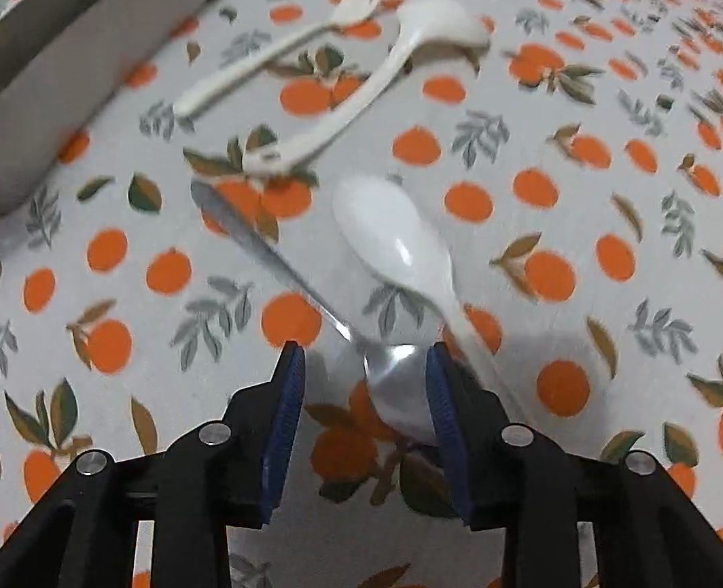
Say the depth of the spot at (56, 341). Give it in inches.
From the lens, the spot at (56, 341) is about 5.5 inches away.
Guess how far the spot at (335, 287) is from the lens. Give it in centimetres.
The spot at (335, 287) is at a depth of 14.9 centimetres.
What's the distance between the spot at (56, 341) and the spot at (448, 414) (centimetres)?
Going straight from the spot at (56, 341) to the spot at (448, 414) covers 15.3 centimetres.
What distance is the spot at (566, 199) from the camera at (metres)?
In camera coordinates, the spot at (566, 199) has a depth of 0.162 metres.
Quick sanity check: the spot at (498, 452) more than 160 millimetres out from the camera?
no
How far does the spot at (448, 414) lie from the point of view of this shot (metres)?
The spot at (448, 414) appears at a camera distance of 0.091 metres.
